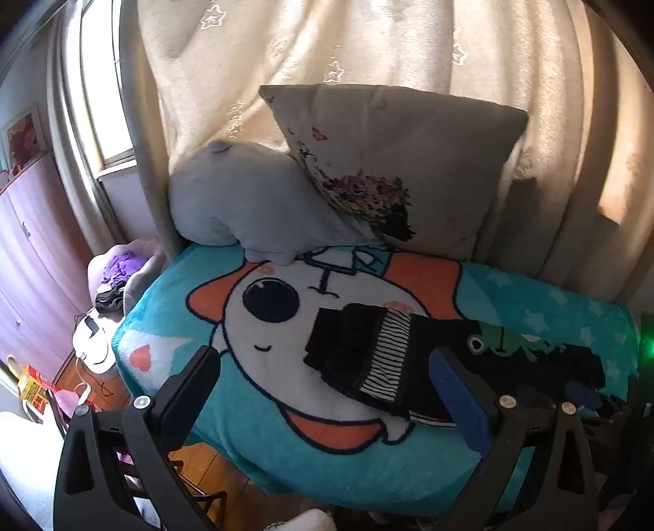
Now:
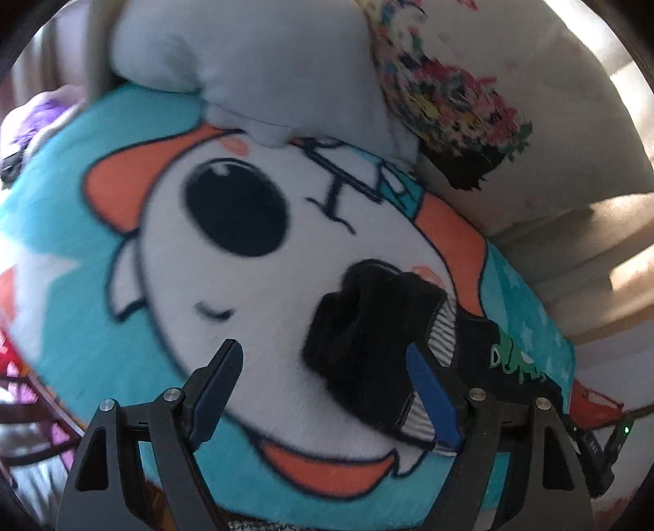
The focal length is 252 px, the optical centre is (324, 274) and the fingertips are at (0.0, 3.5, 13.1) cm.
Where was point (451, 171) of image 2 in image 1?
[393, 233]
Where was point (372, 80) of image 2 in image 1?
[321, 204]
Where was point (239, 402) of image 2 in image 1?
[275, 388]
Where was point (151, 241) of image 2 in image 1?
[229, 323]
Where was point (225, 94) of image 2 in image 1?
[251, 241]
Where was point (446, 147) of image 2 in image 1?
[377, 221]
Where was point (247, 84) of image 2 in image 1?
[259, 235]
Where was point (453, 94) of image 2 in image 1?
[355, 191]
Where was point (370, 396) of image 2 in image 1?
[342, 375]
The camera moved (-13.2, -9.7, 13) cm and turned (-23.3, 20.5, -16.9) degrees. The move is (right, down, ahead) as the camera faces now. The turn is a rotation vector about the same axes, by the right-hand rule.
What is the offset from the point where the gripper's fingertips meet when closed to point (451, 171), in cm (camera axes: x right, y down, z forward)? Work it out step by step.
Same point in image 1: (393, 233)
Lens distortion: too large to triangulate
Estimated depth ≈ 24.5 cm
Right of the camera ≈ 14.5 cm
Down from the camera ≈ -11.8 cm
Offset = (right, down, depth) − fingertips = (14.5, -11.8, 24.5) − (0.0, 3.5, 13.1) = (14.5, -15.3, 11.4) cm
Would closing now pinch that exact spot? no
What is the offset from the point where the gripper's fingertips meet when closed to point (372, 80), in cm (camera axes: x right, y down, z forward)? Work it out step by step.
Same point in image 1: (321, 204)
Lens distortion: too large to triangulate
Estimated depth ≈ 19.7 cm
Right of the camera ≈ 4.9 cm
Down from the camera ≈ -19.7 cm
Offset = (right, down, depth) − fingertips = (4.9, -19.7, 19.7) − (0.0, 3.5, 13.1) = (4.9, -23.2, 6.6) cm
Would closing now pinch that exact spot? no
